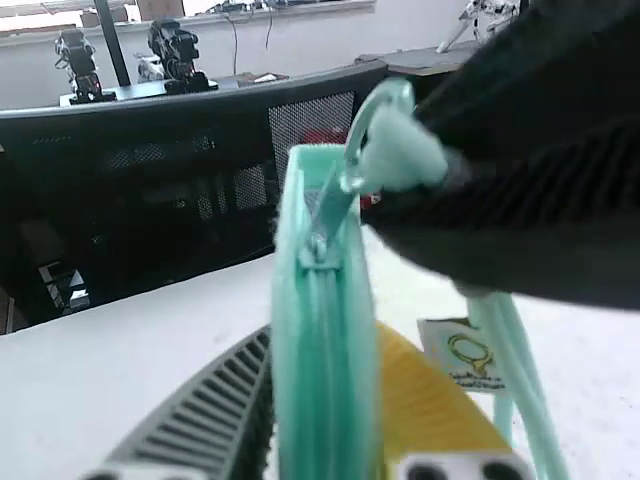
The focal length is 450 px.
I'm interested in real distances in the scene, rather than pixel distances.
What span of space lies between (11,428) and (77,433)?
0.06 metres

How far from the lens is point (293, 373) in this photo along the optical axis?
9.4 centimetres

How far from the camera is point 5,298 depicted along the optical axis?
1.22 m

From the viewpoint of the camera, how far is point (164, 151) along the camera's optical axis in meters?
0.53

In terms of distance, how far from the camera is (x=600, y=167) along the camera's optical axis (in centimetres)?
6.4

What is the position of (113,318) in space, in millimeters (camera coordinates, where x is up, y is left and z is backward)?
(-78, 208, -456)

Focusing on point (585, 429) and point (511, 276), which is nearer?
point (511, 276)

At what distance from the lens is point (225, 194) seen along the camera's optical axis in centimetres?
61.8

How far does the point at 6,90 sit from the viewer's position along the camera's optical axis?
157.6cm

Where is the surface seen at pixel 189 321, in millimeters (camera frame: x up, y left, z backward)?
(-78, 127, -437)

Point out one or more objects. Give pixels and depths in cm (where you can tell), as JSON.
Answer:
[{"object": "black mesh chair", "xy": [201, 180]}, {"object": "pouch", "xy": [315, 371], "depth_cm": 9.3}]

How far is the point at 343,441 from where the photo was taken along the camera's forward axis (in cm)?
9.2

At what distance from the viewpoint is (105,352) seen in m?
0.41

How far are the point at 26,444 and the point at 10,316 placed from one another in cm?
104.8

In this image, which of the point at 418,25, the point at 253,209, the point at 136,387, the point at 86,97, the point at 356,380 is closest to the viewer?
the point at 356,380

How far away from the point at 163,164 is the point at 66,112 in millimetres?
121

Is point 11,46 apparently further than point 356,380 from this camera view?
Yes

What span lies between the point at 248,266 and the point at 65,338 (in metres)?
0.19
